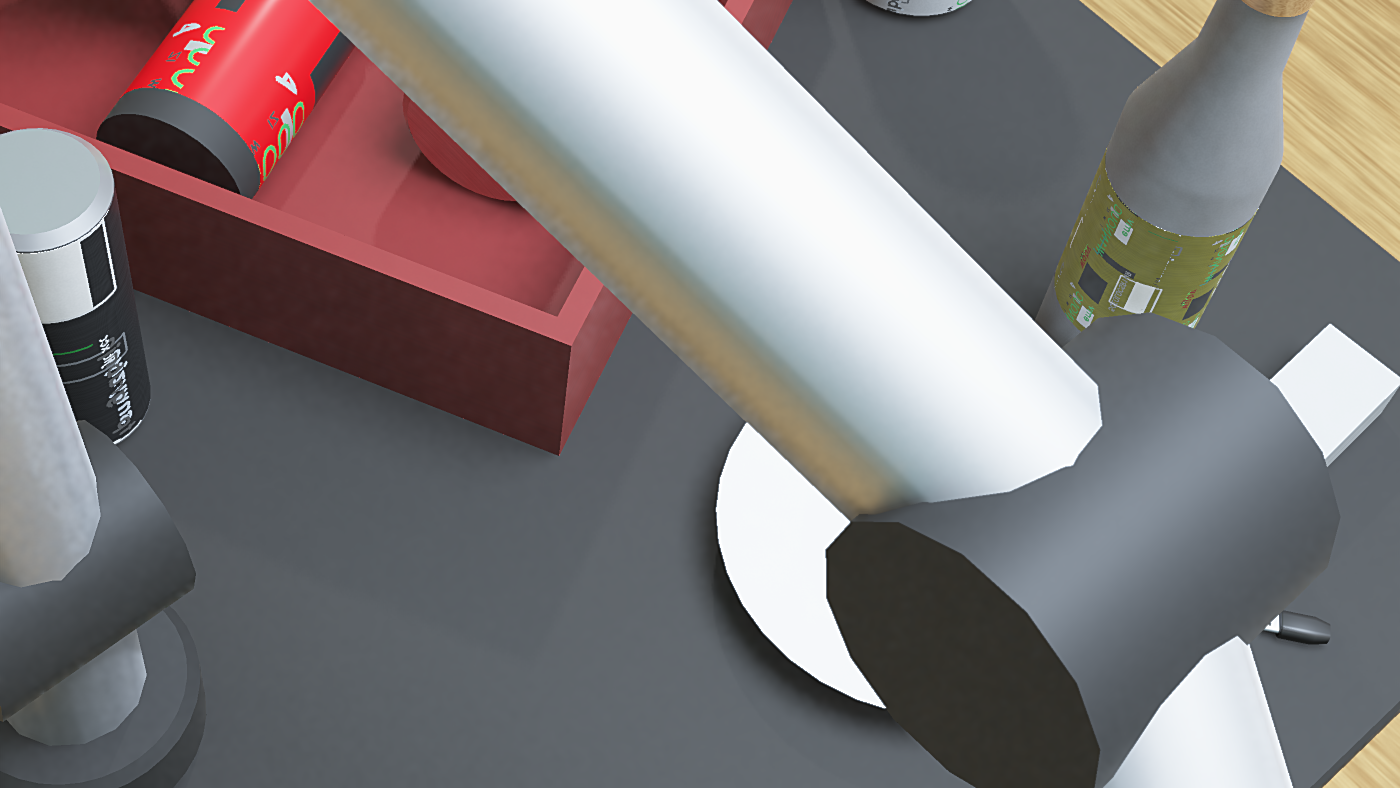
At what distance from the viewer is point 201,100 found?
82.3 centimetres

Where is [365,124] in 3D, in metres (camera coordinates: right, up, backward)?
(-0.143, 0.115, -0.907)

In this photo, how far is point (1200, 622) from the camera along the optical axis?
1.207ft

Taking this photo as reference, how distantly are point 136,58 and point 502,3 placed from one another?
24.14 inches

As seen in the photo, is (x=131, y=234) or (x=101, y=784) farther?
(x=131, y=234)

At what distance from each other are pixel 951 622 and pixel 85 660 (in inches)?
14.40

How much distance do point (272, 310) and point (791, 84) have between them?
494 millimetres

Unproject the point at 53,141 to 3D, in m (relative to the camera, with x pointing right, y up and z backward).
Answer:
(-0.218, 0.085, -0.718)

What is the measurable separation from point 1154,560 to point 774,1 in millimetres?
603

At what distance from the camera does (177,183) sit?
788mm

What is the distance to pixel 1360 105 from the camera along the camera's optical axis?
7.104 feet

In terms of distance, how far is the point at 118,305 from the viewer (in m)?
0.75

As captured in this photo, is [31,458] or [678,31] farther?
[31,458]

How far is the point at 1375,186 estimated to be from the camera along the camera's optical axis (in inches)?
82.89

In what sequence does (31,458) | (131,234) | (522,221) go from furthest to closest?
(522,221) > (131,234) > (31,458)

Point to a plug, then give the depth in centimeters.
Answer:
[1300,628], 81.5 centimeters

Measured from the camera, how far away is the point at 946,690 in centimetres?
38.5

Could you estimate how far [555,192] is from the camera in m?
0.36
